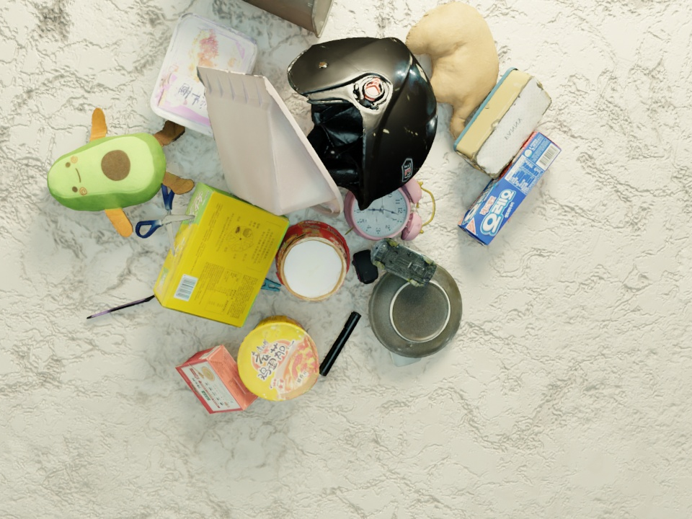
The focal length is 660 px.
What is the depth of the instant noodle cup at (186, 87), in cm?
109.1
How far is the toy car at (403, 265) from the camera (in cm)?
113.1
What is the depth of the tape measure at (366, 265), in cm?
115.9
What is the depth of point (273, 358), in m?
1.099
